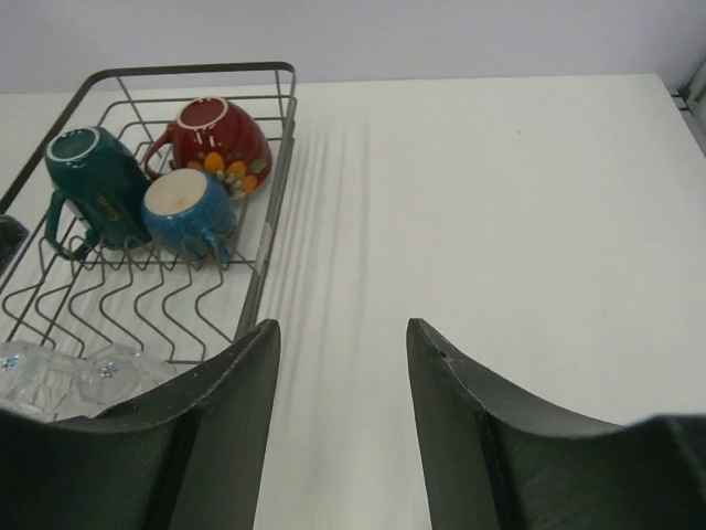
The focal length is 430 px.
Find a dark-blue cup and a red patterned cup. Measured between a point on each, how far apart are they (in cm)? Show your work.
Dark-blue cup: pixel (188, 209), depth ≈ 39.9 cm
Red patterned cup: pixel (214, 137), depth ≈ 44.3 cm
Gap across the image ≈ 8.0 cm
Depth gap = 44.3 - 39.9 = 4.4 cm
Total distance = √(gap across the image² + depth gap²) = √(8.0² + 4.4²) = 9.1 cm
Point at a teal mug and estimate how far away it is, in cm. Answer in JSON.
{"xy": [96, 176], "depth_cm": 38.9}
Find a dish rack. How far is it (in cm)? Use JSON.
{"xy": [156, 303], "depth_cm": 44.8}
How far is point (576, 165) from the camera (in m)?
0.506
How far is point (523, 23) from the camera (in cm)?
55.0
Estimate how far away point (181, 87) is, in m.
0.662
